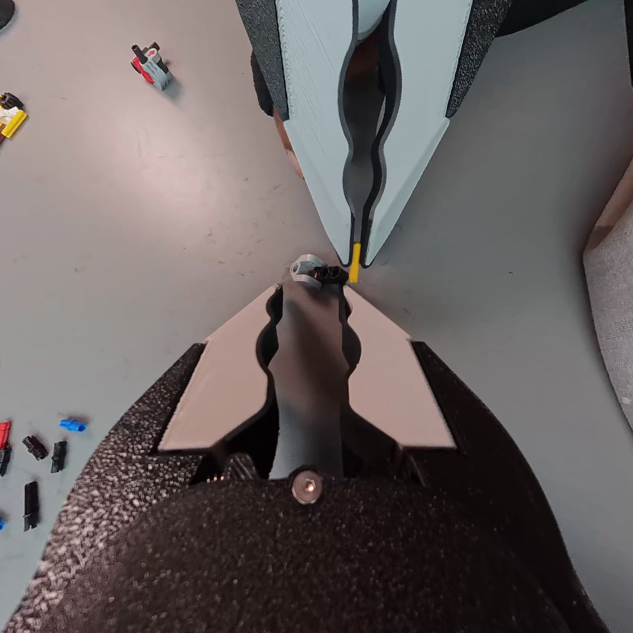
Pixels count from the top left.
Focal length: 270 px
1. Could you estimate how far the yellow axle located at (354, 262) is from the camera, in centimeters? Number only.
13.4
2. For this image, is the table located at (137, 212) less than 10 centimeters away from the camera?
no
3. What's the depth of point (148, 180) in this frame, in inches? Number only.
7.3
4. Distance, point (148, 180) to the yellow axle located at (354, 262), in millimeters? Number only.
160
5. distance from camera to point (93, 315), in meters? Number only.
0.171
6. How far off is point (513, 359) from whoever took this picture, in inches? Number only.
5.4
